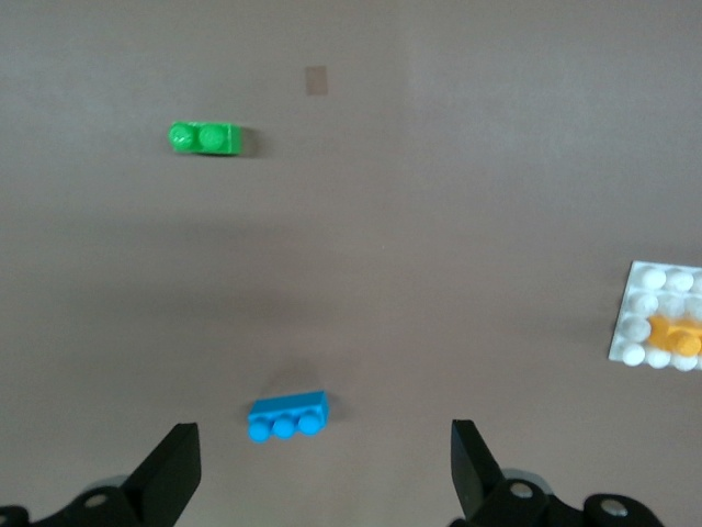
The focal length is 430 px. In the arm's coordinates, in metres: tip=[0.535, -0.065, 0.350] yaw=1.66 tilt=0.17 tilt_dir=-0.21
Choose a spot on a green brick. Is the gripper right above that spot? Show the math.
Green brick: pixel (195, 137)
Spot straight below the gripper: (360, 245)
Offset right in the picture ≈ -0.167 m
Offset up in the picture ≈ 0.126 m
Picture right, in the arm's axes = (cos(yaw), sin(yaw)) = (cos(1.66), sin(1.66)) = (-0.089, 0.996)
Picture up, in the arm's axes = (-sin(yaw), cos(yaw)) = (-0.996, -0.089)
Move = offset right · picture right + offset up · picture up = -0.167 · (-0.089, 0.996) + 0.126 · (-0.996, -0.089) = (-0.111, -0.178) m
Goal = tip + move = (0.535, -0.065) + (-0.111, -0.178) = (0.424, -0.243) m
Distance to move = √((-0.111)² + (-0.178)²) = 0.210 m
Lined up (within 0.02 m)? 0.210 ≥ 0.02, so no
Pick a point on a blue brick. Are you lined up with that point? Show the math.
Blue brick: pixel (303, 412)
Spot straight below the gripper: (360, 245)
Offset right in the picture ≈ -0.072 m
Offset up in the picture ≈ -0.200 m
Picture right, in the arm's axes = (cos(yaw), sin(yaw)) = (cos(1.66), sin(1.66)) = (-0.089, 0.996)
Picture up, in the arm's axes = (-sin(yaw), cos(yaw)) = (-0.996, -0.089)
Move = offset right · picture right + offset up · picture up = -0.072 · (-0.089, 0.996) + (-0.200) · (-0.996, -0.089) = (0.206, -0.054) m
Goal = tip + move = (0.535, -0.065) + (0.206, -0.054) = (0.741, -0.119) m
Distance to move = √(0.206² + (-0.054)²) = 0.213 m
Lined up (within 0.02 m)? 0.213 ≥ 0.02, so no
